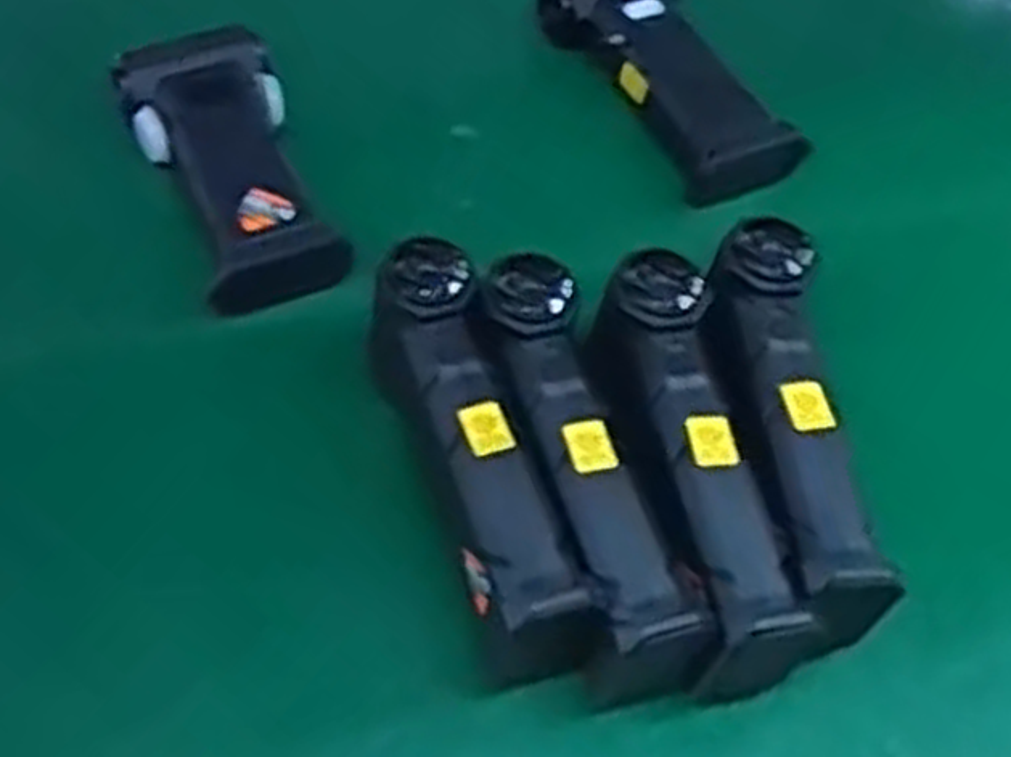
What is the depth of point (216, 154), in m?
0.56
